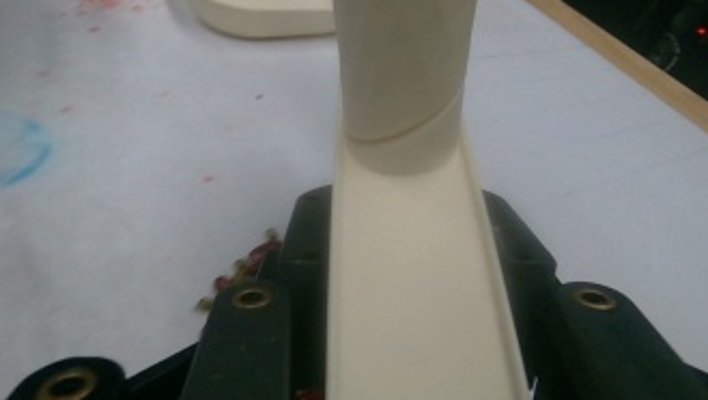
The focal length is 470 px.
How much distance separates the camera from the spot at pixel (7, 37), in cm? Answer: 22.9 cm.
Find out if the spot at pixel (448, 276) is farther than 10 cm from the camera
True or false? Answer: false
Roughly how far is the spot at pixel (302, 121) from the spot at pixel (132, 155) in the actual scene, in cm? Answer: 7.8 cm or so.
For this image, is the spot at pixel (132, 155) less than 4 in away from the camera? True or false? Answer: false
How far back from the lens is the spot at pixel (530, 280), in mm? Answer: Approximately 80 mm.
